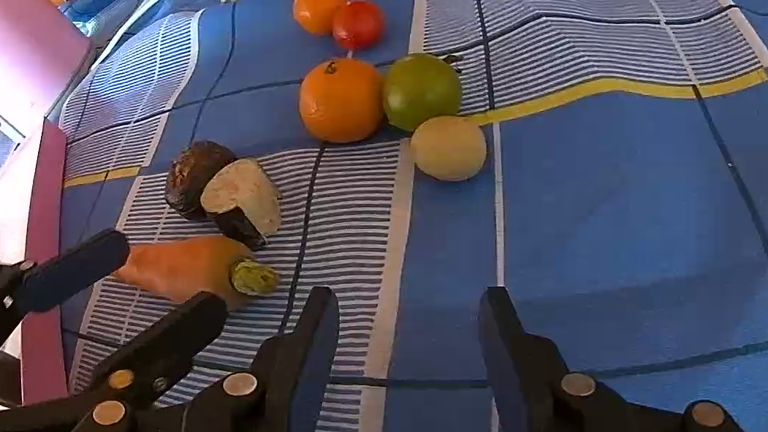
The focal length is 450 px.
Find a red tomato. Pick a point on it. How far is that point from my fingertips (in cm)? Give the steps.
Where the fingertips would meet: pixel (411, 302), depth ≈ 12.9 cm
Red tomato: pixel (358, 25), depth ≈ 22.9 cm
Ahead = object depth - fingertip depth = 22.9 - 12.9 = 10.0 cm
Right of the fingertips ≈ -2.7 cm
Down from the fingertips ≈ -11.8 cm
Total distance = sqrt(ahead^2 + right^2 + down^2) = sqrt(10.0^2 + (-2.7)^2 + (-11.8)^2) = 15.7 cm
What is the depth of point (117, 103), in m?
0.306
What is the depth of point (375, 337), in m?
0.144
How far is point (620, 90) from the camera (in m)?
0.168
